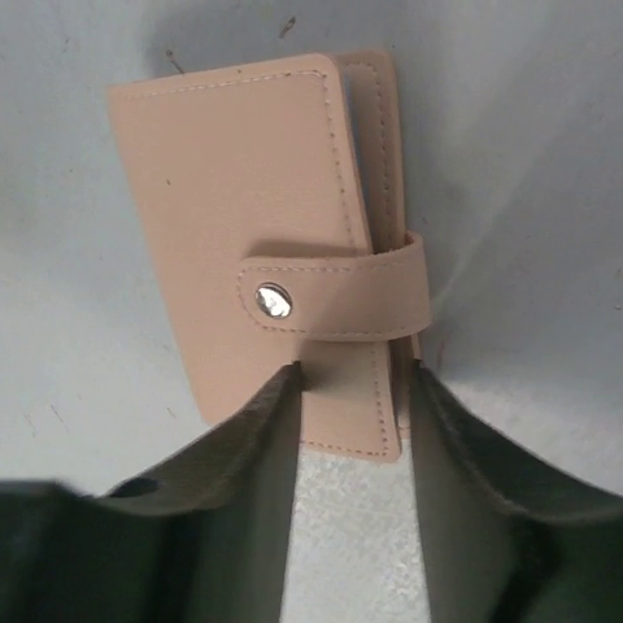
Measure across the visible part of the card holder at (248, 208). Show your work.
Physical size: about 9.9 cm
Edges: (247, 65), (310, 445)
Apparent size = sqrt((310 - 247)^2 + (445 - 65)^2) = 385 px
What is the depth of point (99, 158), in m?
0.17
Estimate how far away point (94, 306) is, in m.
0.21
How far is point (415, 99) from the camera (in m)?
0.12
